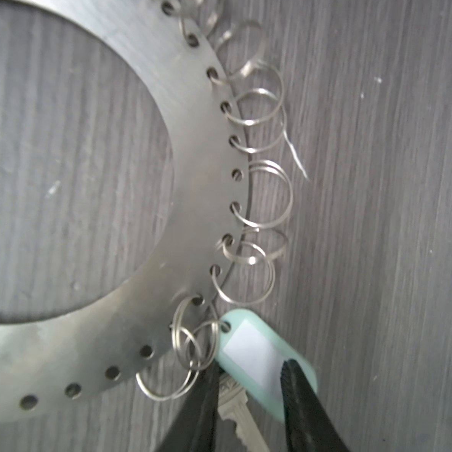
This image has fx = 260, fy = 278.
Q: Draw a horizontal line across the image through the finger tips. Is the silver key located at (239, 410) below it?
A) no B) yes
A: B
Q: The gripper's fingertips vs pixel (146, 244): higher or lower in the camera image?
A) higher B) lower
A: B
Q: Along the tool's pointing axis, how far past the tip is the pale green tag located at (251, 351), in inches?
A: 0.3 in
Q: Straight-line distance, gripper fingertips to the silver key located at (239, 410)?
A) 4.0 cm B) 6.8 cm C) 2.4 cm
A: C
